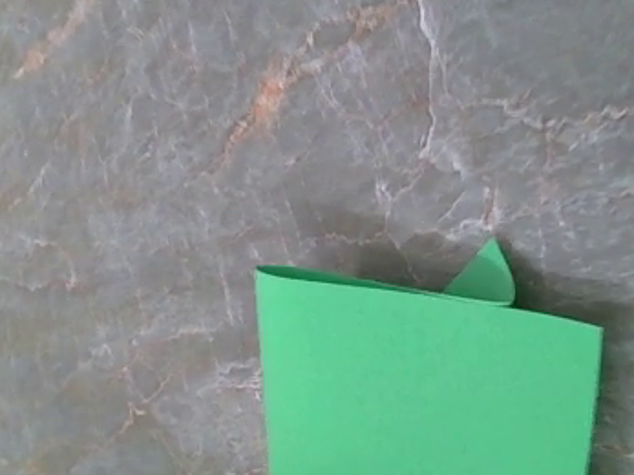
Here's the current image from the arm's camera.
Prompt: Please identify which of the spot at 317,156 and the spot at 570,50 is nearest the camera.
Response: The spot at 570,50 is closest.

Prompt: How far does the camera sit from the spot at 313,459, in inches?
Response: Looks like 7.3 inches.

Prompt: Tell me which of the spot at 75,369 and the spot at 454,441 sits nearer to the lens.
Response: The spot at 454,441 sits closer.

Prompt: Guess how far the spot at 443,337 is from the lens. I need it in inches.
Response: The depth is 6.3 inches.

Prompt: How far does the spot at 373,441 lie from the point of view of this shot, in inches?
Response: 6.9 inches from the camera.

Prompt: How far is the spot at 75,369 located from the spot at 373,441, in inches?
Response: 7.9 inches

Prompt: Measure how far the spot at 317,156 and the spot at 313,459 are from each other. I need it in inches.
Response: roughly 3.3 inches

